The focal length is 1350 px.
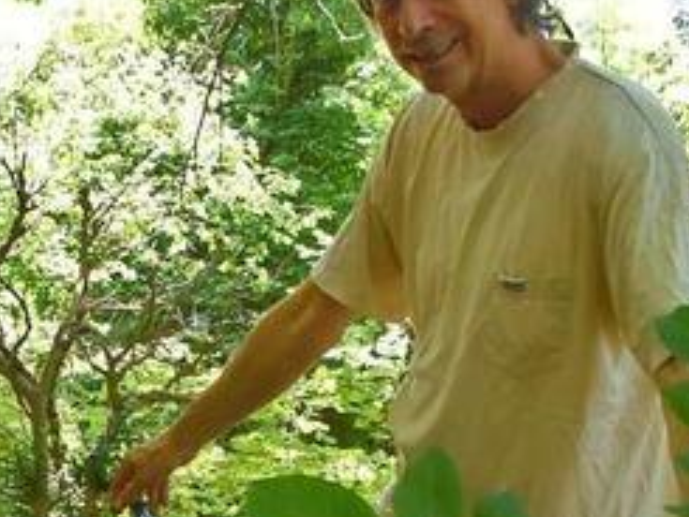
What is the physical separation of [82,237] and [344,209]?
965 centimetres

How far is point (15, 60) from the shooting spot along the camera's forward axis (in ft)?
35.1

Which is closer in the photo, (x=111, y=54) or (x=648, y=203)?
(x=648, y=203)

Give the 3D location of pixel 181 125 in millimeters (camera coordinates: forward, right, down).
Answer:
(9351, -1134, -921)

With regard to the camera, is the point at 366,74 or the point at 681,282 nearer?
the point at 681,282

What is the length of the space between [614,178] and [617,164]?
2 centimetres

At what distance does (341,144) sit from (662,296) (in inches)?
467

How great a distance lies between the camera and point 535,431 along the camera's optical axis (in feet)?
5.86

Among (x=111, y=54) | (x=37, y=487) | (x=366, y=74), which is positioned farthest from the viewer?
(x=366, y=74)

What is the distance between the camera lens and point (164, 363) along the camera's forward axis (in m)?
5.84

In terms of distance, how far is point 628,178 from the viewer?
1.67 m

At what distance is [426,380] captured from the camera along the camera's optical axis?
75.1 inches

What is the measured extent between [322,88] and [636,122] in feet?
40.6

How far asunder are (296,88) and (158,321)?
36.4 ft

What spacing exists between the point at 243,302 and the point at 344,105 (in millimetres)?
7061

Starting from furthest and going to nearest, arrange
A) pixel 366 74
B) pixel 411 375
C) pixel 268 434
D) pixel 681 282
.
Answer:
pixel 366 74, pixel 268 434, pixel 411 375, pixel 681 282

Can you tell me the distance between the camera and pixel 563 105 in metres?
1.80

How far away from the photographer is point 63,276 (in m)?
6.61

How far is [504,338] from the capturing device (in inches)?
71.0

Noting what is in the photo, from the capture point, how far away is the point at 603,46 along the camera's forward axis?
13.2m

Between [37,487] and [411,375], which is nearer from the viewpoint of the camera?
[411,375]

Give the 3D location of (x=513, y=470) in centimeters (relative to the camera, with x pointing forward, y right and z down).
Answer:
(179, 22, 28)

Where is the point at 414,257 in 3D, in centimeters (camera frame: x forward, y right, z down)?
(203, 10, 0)
